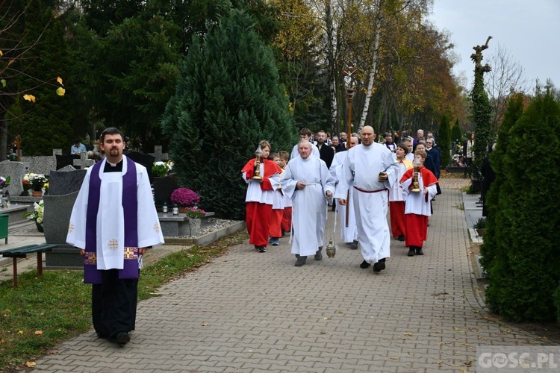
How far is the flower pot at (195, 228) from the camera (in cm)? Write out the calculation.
Edge pixels: (194, 218), (196, 236)
Actual size ≈ 35.9 cm
Size in pixels = √((196 − 194)² + (236 − 218)²) = 18 px
Focal length ≈ 740 px
Distance = focal length × actual size ÷ size in pixels = 740 × 35.9 ÷ 18 = 1475.9 cm
